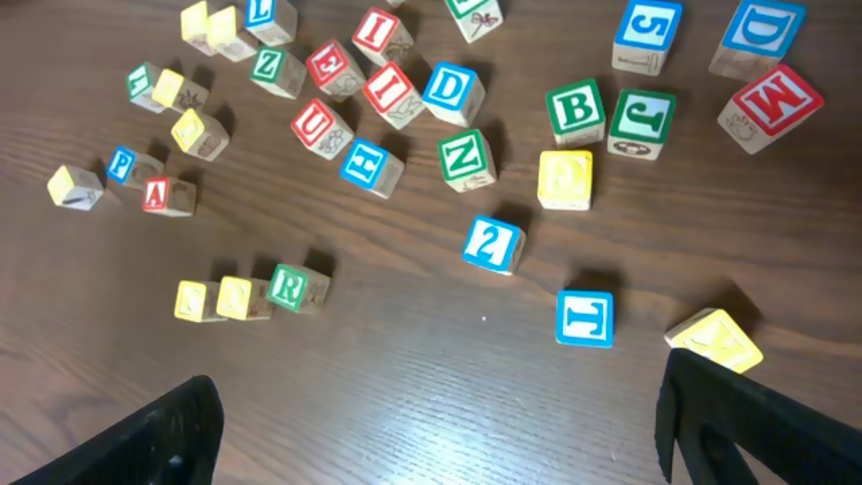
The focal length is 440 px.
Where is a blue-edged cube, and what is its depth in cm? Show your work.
Pixel: (585, 307)
Opposite edges: (556, 317), (613, 320)
Span in the image = sqrt((613 - 556)^2 + (320 - 317)^2) = 57 px
True span: about 3.0 cm
Depth = focal length * true span / span in the image = 440 * 3.0 / 57 = 23.2 cm
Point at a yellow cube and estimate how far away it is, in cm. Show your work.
Pixel: (563, 166)
Opposite edges: (565, 151), (565, 209)
Span in the image = 209 - 151 = 58 px
True span: about 3.5 cm
Depth = focal length * true span / span in the image = 440 * 3.5 / 58 = 26.6 cm
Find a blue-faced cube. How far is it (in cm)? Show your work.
Pixel: (768, 20)
Opposite edges: (730, 25), (785, 53)
Span in the image = sqrt((785 - 730)^2 + (53 - 25)^2) = 62 px
True span: about 3.1 cm
Depth = focal length * true span / span in the image = 440 * 3.1 / 62 = 22.0 cm
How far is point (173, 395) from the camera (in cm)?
8.2
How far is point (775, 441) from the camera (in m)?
0.065
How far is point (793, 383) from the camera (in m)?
0.233
